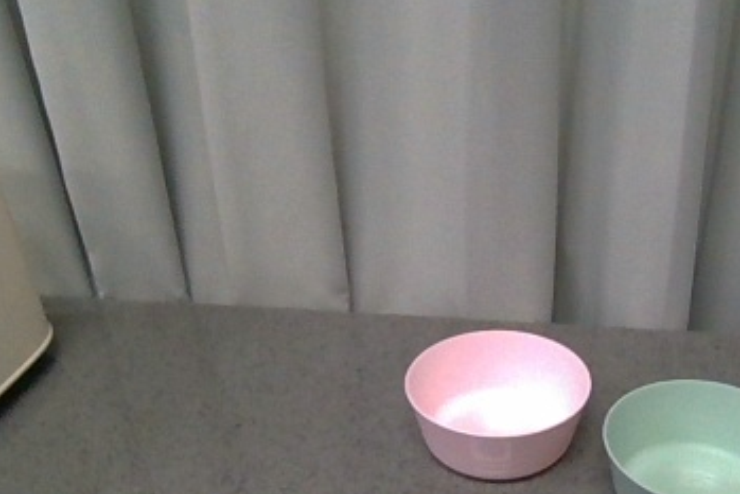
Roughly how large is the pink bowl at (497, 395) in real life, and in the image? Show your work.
Physical size ≈ 11.2 cm
Edges: (412, 406), (584, 406)
Size in pixels = 584 - 412 = 172 px
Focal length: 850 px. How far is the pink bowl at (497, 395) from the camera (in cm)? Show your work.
Depth = focal length × physical size / size in pixels = 850 × 11.2 / 172 = 55.3 cm
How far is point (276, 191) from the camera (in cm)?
66.3
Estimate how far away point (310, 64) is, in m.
0.613
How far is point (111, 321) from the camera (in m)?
0.703
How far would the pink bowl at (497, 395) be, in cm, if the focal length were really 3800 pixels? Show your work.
Depth = focal length × physical size / size in pixels = 3800 × 11.2 / 172 = 247.4 cm
